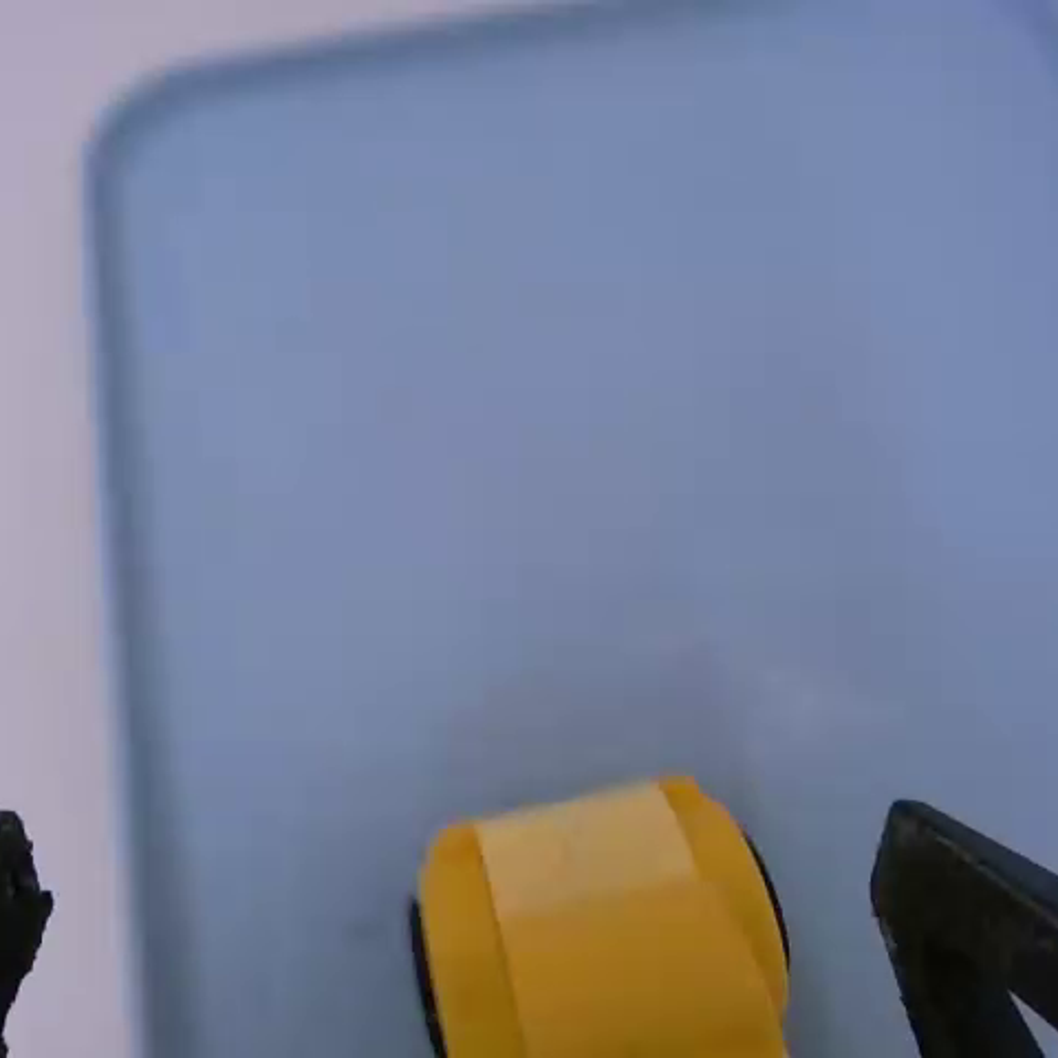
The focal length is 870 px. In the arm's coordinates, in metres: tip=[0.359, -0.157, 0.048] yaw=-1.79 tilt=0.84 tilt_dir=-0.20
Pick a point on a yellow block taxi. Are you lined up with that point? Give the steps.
Yellow block taxi: at (627, 937)
Where the gripper would land, going straight down: (464, 867)
Gap right in the image ≈ 0.024 m
Gap up in the image ≈ -0.010 m
Image right, in the arm's axes = (cos(yaw), sin(yaw)) = (cos(-1.79), sin(-1.79)) = (-0.217, -0.976)
Image up, in the arm's axes = (-sin(yaw), cos(yaw)) = (0.976, -0.217)
Move = gap right × image right + gap up × image up = 0.024 × (-0.217, -0.976) + (-0.010) × (0.976, -0.217) = (-0.015, -0.021) m
New position = tip + move = (0.359, -0.157) + (-0.015, -0.021) = (0.344, -0.178) m
Distance to move = √((-0.015)² + (-0.021)²) = 0.026 m
Lined up (within 0.02 m)? 0.026 ≥ 0.02, so no
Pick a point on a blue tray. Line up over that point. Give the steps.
Blue tray: at (382, 419)
Where the gripper would land, going straight down: (464, 867)
Gap right in the image ≈ -0.019 m
Gap up in the image ≈ 0.100 m
Image right, in the arm's axes = (cos(yaw), sin(yaw)) = (cos(-1.79), sin(-1.79)) = (-0.217, -0.976)
Image up, in the arm's axes = (-sin(yaw), cos(yaw)) = (0.976, -0.217)
Move = gap right × image right + gap up × image up = -0.019 × (-0.217, -0.976) + 0.100 × (0.976, -0.217) = (0.102, -0.003) m
New position = tip + move = (0.359, -0.157) + (0.102, -0.003) = (0.461, -0.160) m
Distance to move = √(0.102² + (-0.003)²) = 0.102 m
Already lined up (within 0.02 m)? 0.102 ≥ 0.02, so no
